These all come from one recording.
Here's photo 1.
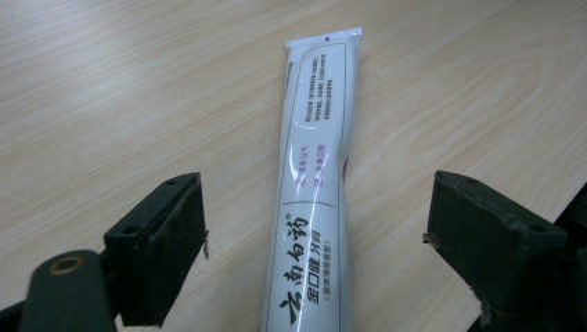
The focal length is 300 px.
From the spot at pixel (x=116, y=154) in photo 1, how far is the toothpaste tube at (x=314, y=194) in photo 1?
Looks like 10.3 cm.
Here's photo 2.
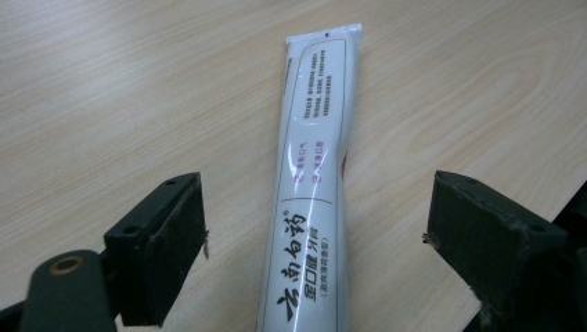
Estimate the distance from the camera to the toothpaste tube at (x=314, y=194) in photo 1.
Depth: 10.8 cm.
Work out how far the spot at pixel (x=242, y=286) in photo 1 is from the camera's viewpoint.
The spot at pixel (x=242, y=286) in photo 1 sits about 11.7 cm away.
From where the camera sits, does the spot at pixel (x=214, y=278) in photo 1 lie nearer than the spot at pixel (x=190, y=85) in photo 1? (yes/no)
yes
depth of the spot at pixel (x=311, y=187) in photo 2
Depth: 10.9 cm.
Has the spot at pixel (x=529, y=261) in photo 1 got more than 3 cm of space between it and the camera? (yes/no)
yes
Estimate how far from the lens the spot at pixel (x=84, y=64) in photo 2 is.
It's roughly 17.7 cm from the lens.
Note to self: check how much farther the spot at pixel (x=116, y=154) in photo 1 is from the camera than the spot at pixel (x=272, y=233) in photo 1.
The spot at pixel (x=116, y=154) in photo 1 sits 3.9 cm further back.
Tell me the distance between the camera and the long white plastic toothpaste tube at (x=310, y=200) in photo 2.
About 10.6 cm.
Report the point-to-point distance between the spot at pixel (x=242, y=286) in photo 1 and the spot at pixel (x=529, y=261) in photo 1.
roughly 9.2 cm
